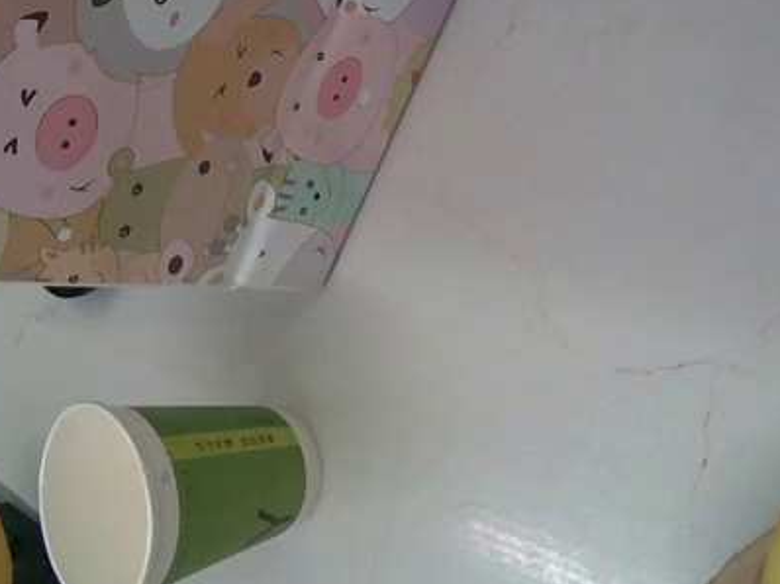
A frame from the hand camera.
(1) For a 2.9 centimetres opening, is the lidless green cup near (155,494) narrow enough?
1) No 2) Yes
Solution: 1
(2) What is the true length of the lidless green cup near (155,494), not its size in pixels?
1) 8.2 centimetres 2) 12.4 centimetres
Solution: 2
(3) Which is farther out, the lidless green cup near (155,494) or the cartoon-printed paper gift bag near (95,44)?
1) the cartoon-printed paper gift bag 2) the lidless green cup
Solution: 2
